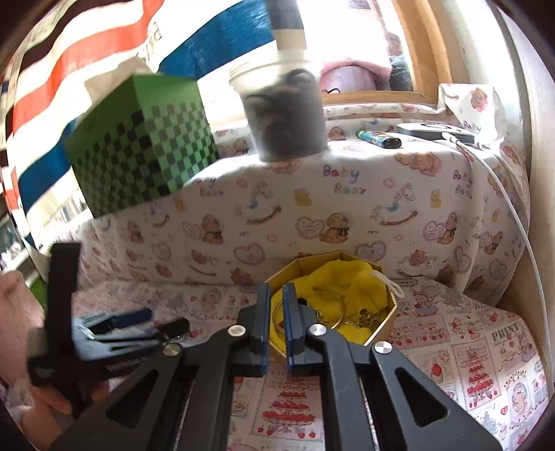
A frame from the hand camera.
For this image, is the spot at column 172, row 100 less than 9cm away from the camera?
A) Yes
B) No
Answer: B
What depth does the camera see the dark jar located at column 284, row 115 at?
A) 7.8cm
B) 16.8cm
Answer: B
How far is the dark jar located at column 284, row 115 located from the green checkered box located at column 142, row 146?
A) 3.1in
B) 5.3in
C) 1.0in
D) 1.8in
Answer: B
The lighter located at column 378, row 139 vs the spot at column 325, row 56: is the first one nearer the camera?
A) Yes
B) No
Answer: A
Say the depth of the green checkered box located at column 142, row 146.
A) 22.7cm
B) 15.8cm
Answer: B
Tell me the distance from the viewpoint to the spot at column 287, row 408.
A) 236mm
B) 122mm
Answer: B
